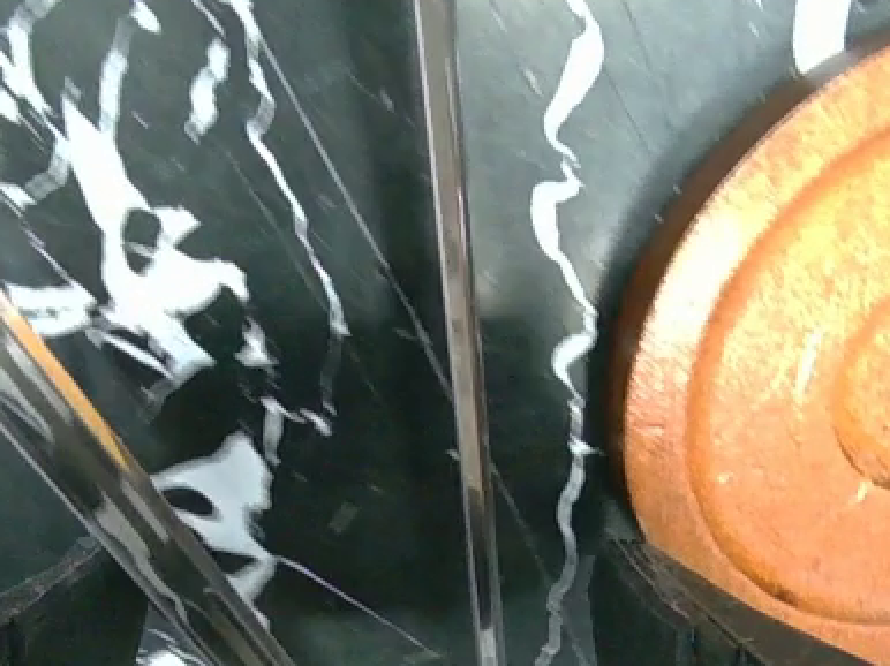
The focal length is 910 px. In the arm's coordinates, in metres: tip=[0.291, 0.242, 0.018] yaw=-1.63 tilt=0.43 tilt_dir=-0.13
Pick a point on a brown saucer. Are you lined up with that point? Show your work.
Brown saucer: pixel (884, 411)
Spot straight below the gripper: (367, 538)
Gap right in the image ≈ 0.084 m
Gap up in the image ≈ 0.025 m
Image right, in the arm's axes = (cos(yaw), sin(yaw)) = (cos(-1.63), sin(-1.63)) = (-0.059, -0.998)
Image up, in the arm's axes = (-sin(yaw), cos(yaw)) = (0.998, -0.059)
Move = gap right × image right + gap up × image up = 0.084 × (-0.059, -0.998) + 0.025 × (0.998, -0.059) = (0.020, -0.085) m
New position = tip + move = (0.291, 0.242) + (0.020, -0.085) = (0.311, 0.157) m
Length of the move = √(0.020² + (-0.085)²) = 0.087 m
Lined up (within 0.02 m)? 0.087 ≥ 0.02, so no
